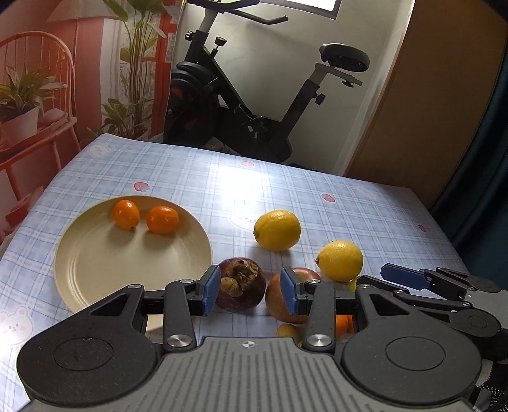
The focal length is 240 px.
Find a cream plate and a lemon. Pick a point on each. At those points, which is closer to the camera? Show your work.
Cream plate: at (99, 258), depth ≈ 24.1 cm
Lemon: at (277, 229), depth ≈ 29.1 cm
Depths: 24.1 < 29.1
Closer: cream plate
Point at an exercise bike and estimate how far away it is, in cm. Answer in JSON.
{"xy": [196, 118], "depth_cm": 109.7}
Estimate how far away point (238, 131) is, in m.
1.09
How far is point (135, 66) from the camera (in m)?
0.71
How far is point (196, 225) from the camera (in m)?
0.29
